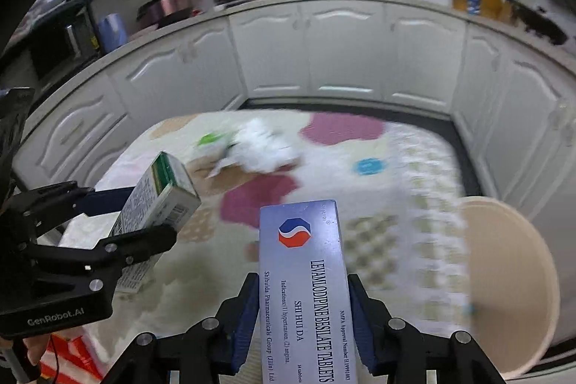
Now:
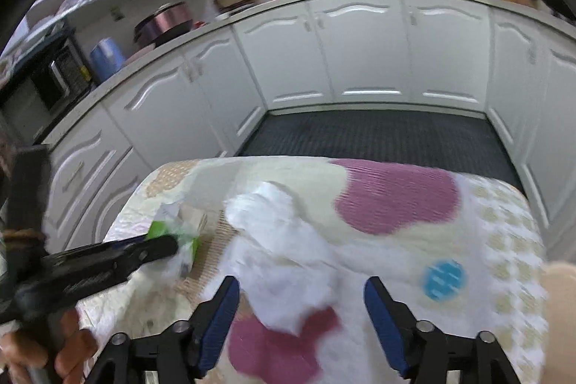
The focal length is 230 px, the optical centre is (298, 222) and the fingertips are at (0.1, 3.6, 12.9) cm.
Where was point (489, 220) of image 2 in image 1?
[408, 143]
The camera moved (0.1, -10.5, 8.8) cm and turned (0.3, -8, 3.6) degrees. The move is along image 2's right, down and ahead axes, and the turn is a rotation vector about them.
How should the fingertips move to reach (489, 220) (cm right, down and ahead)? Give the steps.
Match in image 1: (408, 143)
Lens distortion: too large to triangulate
Depth: about 14.3 cm
Right of the camera: about 16.0 cm
Down from the camera: about -0.1 cm
Offset = (right, down, depth) - fingertips = (16.0, -0.1, 14.3) - (0.1, 3.6, 12.9) = (15.9, -3.7, 1.4) cm
Between the fingers? no
